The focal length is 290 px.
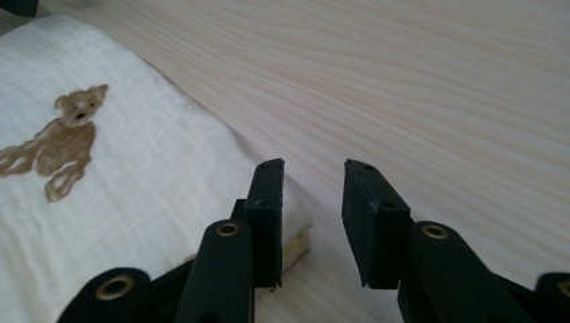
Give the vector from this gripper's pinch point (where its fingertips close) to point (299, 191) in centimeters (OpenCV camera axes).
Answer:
(-0.1, 0.9, 3.8)

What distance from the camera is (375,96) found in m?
0.179

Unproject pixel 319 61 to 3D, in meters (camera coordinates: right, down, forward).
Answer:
(0.024, -0.069, 0.201)

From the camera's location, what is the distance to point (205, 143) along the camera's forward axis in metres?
0.172

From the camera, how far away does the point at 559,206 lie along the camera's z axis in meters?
0.133

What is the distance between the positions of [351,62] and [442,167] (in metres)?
0.092

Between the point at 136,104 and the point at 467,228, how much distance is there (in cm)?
20.4

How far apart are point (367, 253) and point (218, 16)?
0.232m

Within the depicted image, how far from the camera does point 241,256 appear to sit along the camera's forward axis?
6.1 centimetres

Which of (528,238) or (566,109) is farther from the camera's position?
(566,109)

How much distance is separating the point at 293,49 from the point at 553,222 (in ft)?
0.578

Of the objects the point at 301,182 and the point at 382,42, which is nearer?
the point at 301,182

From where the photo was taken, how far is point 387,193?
77 mm

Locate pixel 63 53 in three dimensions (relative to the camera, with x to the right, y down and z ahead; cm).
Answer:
(-17.8, -8.7, 23.4)

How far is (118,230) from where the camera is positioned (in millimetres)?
147

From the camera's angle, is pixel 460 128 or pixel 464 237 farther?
pixel 460 128

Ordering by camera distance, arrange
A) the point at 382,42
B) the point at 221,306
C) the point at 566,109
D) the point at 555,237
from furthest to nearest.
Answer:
1. the point at 382,42
2. the point at 566,109
3. the point at 555,237
4. the point at 221,306

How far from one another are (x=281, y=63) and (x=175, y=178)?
0.346 feet

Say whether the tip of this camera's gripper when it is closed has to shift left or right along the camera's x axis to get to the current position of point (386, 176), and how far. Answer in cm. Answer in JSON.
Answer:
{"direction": "right", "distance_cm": 4.3}

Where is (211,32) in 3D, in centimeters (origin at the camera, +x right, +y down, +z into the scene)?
(-5.7, -10.1, 23.0)

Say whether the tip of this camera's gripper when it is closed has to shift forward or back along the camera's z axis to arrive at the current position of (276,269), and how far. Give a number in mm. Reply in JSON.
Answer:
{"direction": "back", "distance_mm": 37}

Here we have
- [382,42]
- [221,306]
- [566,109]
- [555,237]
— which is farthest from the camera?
[382,42]

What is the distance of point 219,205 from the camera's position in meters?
0.150

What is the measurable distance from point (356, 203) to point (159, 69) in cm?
18.8

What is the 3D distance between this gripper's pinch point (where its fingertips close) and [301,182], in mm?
41

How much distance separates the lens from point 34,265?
14.1cm

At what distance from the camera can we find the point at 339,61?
0.653ft
